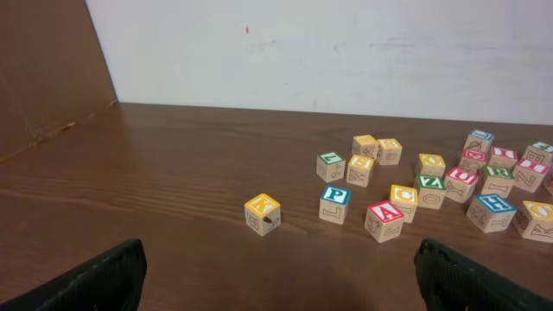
### Scanning the picture right to left like Arabic text, which would you reach first, the cube near column 490, row 212 or the yellow block near column 262, row 204?
A: the yellow block
B: the cube
B

### If a tool sits on the right side of the cube near column 490, row 212 in the camera's view and pushes it sideways, will the cube near column 490, row 212 move away from the gripper?
A: yes
B: no
B

